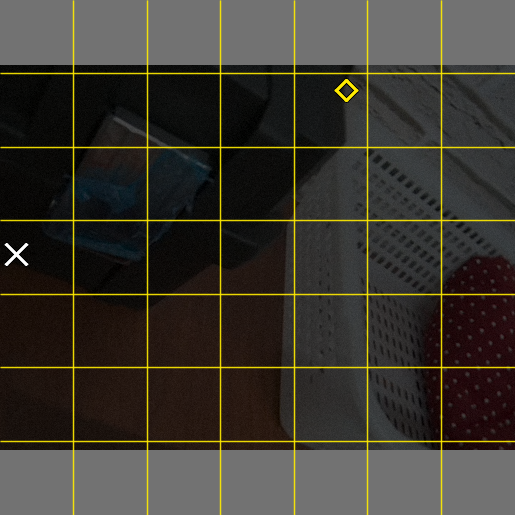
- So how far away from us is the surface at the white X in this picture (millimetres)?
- About 245 mm from the camera.
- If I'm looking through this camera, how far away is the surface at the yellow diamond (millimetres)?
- Estimated at 435 mm.
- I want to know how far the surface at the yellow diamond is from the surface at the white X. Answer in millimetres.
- The distance is about 312 mm.
